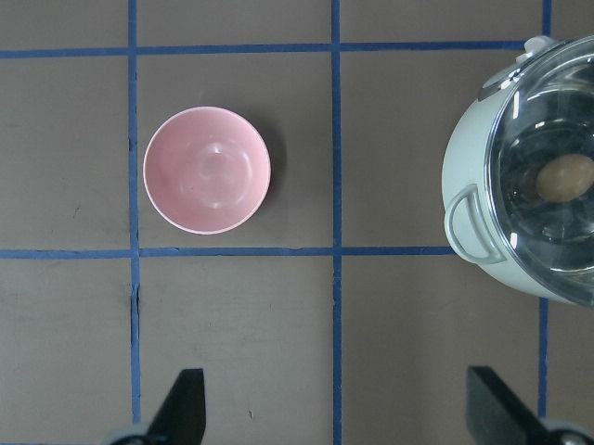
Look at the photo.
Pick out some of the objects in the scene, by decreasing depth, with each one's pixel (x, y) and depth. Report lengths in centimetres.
1. pink bowl: [206, 170]; 50.2 cm
2. glass lid: [539, 171]; 44.9 cm
3. white pot: [473, 230]; 39.2 cm

